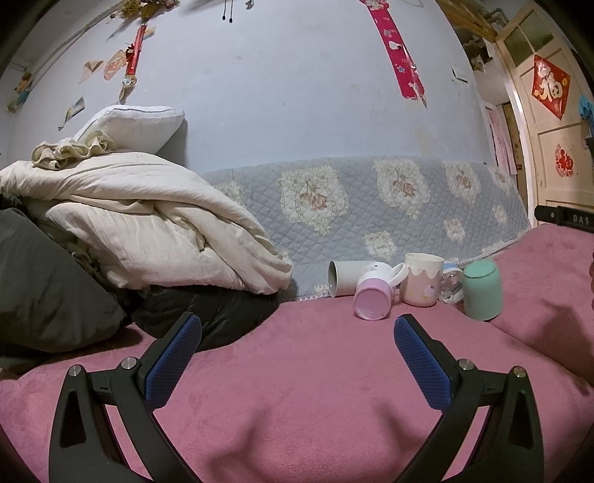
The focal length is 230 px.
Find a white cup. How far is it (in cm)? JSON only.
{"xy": [343, 274], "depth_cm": 45.3}
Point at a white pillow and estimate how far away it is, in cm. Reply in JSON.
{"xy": [141, 129], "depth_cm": 41.8}
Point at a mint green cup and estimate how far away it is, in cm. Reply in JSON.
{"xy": [481, 281], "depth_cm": 29.3}
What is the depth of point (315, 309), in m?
0.419
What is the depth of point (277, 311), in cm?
42.2
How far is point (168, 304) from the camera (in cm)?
27.9
